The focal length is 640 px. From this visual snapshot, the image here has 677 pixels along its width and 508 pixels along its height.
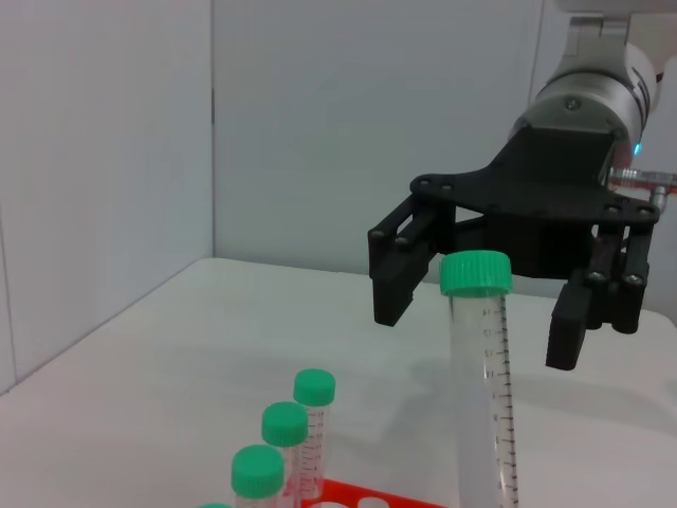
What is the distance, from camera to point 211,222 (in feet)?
2.83

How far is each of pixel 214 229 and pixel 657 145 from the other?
0.55 meters

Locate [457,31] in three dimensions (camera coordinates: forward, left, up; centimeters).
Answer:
(73.2, -14.2, 25.5)

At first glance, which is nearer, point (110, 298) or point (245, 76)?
point (110, 298)

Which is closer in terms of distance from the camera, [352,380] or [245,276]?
[352,380]

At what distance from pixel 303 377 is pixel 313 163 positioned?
0.52 m

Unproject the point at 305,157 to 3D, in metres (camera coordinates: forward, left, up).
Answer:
(0.812, 0.033, 0.126)

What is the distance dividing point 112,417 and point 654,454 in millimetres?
409

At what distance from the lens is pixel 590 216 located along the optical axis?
0.850ft

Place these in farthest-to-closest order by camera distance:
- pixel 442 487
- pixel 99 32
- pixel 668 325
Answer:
pixel 668 325, pixel 99 32, pixel 442 487

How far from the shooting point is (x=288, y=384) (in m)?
0.55

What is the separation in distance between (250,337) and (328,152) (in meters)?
0.28

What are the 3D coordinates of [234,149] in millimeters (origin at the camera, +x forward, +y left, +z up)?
(827, 125, 137)

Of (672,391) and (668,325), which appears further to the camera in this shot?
(668,325)

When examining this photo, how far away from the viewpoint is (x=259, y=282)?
79.0 centimetres

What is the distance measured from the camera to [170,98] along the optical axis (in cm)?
70.2

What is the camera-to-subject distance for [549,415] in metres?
0.54

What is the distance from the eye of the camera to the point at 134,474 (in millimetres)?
425

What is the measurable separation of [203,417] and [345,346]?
0.18m

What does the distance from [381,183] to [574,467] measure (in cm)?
42.9

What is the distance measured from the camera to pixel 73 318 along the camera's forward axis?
590 millimetres

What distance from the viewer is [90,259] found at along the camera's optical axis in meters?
0.60

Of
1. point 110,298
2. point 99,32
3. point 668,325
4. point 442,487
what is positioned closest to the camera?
point 442,487
